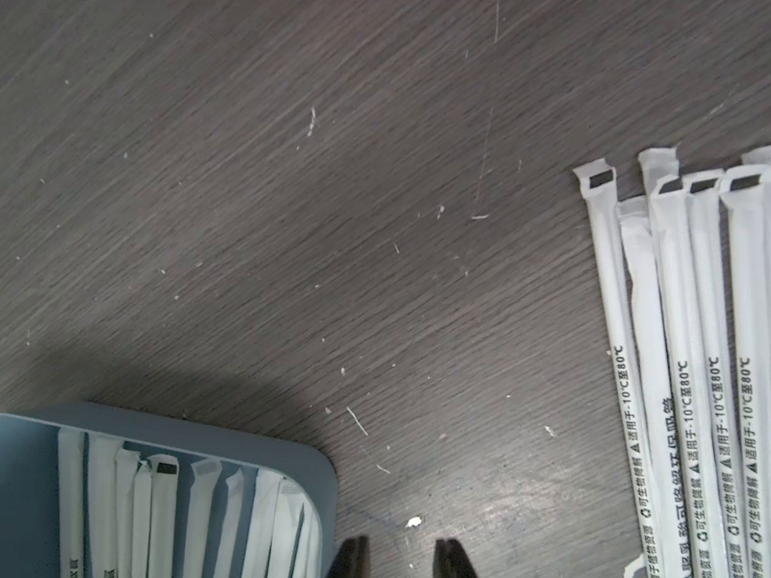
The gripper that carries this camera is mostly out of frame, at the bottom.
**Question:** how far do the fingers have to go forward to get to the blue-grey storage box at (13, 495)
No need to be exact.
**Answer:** About 9 cm.

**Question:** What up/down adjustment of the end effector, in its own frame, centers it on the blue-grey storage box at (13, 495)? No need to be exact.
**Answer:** It's 9 cm down in the gripper's frame.

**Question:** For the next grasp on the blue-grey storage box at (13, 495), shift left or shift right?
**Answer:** Left for the blue-grey storage box at (13, 495).

